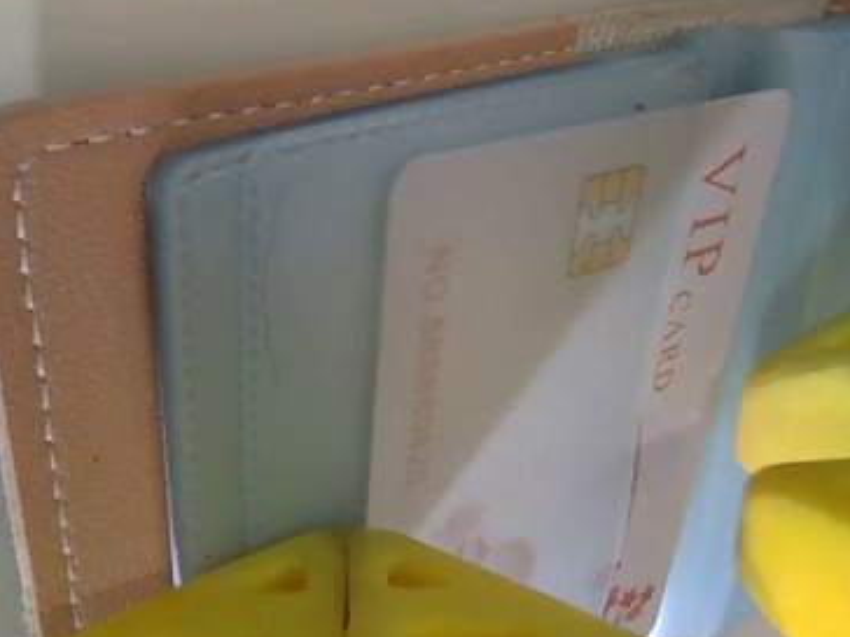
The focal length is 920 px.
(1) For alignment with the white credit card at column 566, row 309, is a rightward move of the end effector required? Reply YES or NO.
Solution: YES.
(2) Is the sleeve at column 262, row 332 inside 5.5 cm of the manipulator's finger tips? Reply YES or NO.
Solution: YES.
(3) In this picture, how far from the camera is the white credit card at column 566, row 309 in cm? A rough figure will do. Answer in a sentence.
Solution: The distance between the lens and the white credit card at column 566, row 309 is 10 cm.
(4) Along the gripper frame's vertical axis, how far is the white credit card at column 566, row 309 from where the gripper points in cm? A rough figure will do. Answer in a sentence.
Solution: According to the wrist camera, the white credit card at column 566, row 309 sits relative to the claw's center line at 2 cm up.
